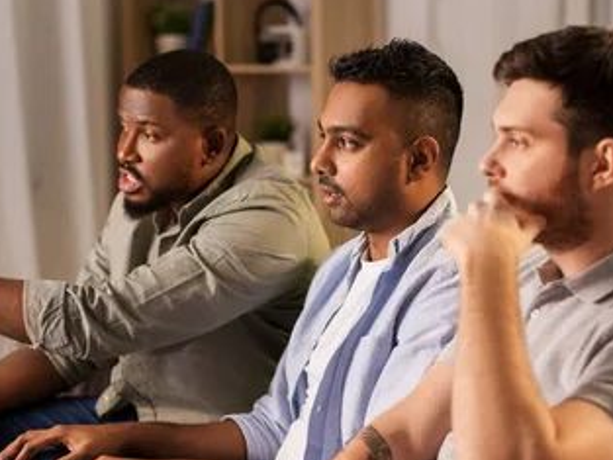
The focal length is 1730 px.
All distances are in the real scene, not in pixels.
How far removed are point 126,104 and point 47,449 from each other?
0.66 m

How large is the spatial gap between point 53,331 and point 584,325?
3.68ft

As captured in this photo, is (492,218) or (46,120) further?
(46,120)

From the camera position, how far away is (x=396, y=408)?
7.02 feet

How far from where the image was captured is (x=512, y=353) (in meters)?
1.68

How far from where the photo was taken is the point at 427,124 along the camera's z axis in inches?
97.2

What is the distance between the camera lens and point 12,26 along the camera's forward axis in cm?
476

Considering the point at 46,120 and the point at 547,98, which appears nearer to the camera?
the point at 547,98

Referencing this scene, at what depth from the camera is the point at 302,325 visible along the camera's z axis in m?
2.61

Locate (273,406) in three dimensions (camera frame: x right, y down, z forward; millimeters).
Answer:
(-51, 268, 2623)

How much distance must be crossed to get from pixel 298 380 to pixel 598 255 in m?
0.80

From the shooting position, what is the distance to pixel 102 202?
17.2 feet

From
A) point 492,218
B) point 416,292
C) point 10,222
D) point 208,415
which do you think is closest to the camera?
point 492,218

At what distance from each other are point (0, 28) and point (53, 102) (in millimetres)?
355

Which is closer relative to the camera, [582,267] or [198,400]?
[582,267]

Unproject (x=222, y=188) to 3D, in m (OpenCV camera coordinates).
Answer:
(-0.14, -0.07, 2.90)

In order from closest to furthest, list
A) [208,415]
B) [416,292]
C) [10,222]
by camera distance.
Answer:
[416,292] < [208,415] < [10,222]

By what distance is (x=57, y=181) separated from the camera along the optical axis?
5.07 m

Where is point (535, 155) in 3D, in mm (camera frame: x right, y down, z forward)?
(246, -80, 1860)

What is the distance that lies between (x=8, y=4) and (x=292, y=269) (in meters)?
2.23

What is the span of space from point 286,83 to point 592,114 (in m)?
3.62

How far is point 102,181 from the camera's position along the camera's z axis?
17.2 ft

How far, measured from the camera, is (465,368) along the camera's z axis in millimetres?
1694
